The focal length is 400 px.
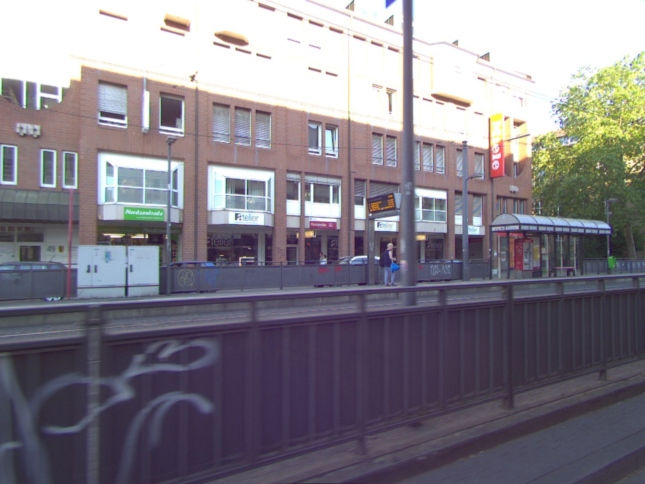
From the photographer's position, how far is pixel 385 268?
15.1m

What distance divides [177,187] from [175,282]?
1037 cm

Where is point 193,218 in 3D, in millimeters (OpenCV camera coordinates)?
(-6854, -1208, 21133)

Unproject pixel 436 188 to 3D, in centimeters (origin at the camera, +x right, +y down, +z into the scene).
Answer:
(891, -397, 3093)

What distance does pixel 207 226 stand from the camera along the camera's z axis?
24794 millimetres

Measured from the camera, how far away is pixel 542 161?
148ft

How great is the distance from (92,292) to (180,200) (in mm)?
11224

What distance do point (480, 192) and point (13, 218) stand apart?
31.7 metres

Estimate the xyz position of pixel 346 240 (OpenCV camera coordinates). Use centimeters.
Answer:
(159, -6, 2616)

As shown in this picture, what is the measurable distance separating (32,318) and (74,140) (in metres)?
14.0

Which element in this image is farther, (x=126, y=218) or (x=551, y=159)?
(x=551, y=159)

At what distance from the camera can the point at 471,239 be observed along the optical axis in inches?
1622

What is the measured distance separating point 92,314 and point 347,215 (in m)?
18.7

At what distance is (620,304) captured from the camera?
4061mm

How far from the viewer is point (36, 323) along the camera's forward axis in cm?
844

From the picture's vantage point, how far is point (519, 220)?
1841 centimetres

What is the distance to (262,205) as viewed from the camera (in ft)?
77.0

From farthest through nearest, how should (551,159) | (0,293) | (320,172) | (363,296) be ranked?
(551,159), (320,172), (363,296), (0,293)

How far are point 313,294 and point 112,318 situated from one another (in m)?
5.40

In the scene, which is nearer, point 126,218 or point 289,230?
point 126,218

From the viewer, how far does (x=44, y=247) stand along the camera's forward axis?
20.5 meters

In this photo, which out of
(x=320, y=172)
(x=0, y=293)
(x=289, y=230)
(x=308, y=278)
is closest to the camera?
(x=0, y=293)

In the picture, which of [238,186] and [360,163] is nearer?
[360,163]
